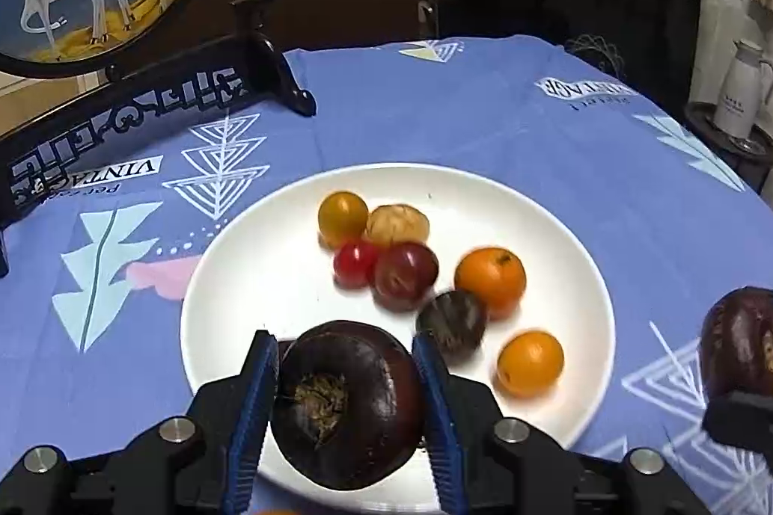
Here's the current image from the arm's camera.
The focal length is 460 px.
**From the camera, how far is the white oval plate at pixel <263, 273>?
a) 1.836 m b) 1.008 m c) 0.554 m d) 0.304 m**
d) 0.304 m

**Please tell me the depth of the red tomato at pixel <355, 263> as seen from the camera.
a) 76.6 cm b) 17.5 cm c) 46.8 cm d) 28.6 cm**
d) 28.6 cm

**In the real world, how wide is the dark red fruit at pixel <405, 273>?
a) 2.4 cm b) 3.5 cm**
b) 3.5 cm

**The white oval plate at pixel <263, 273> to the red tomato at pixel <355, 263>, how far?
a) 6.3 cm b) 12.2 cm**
a) 6.3 cm

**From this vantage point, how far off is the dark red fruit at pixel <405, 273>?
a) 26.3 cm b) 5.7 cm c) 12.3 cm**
a) 26.3 cm

